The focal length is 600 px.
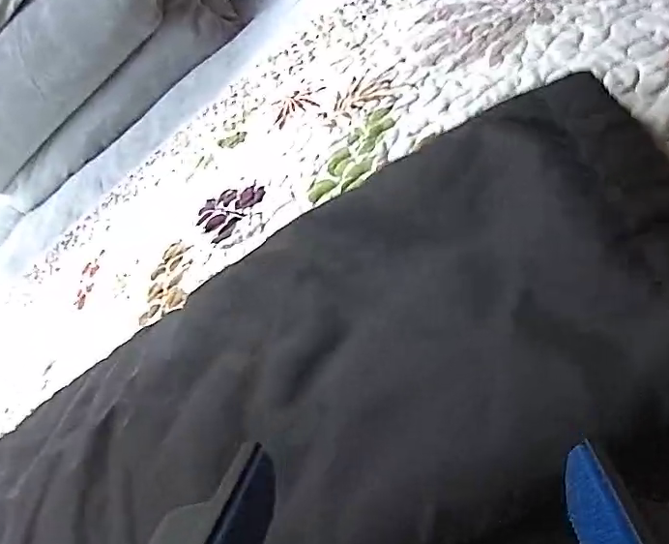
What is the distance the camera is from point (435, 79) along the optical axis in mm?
389

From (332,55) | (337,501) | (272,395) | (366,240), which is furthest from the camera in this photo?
(332,55)

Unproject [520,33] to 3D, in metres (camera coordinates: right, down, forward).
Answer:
(0.118, -0.159, 0.356)

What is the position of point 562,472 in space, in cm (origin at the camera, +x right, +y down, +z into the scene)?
(5.5, 5.0, 13.3)

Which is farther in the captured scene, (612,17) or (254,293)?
(612,17)

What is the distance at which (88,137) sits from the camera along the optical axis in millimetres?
1045

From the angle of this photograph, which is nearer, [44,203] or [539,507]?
[539,507]

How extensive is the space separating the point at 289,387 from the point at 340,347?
0.96 inches

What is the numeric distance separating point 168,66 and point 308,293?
2.915 feet

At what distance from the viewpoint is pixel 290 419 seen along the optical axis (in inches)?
8.07

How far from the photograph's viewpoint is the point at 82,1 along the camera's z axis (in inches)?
36.11

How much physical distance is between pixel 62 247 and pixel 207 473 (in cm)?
74.6

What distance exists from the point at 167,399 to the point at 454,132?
173 mm

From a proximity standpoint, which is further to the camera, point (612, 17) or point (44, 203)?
point (44, 203)

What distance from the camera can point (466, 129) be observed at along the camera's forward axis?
24.6 cm

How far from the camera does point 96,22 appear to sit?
36.39 inches

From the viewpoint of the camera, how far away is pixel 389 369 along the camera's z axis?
0.19 m

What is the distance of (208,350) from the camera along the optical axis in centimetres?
26.3

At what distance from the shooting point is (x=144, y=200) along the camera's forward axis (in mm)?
700

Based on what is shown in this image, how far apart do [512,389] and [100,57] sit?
3.356ft

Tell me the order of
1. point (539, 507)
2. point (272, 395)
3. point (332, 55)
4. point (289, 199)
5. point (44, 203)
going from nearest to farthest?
point (539, 507), point (272, 395), point (289, 199), point (332, 55), point (44, 203)

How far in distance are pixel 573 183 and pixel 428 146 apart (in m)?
0.08

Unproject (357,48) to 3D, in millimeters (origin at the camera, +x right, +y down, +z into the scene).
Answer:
(17, -214, 545)
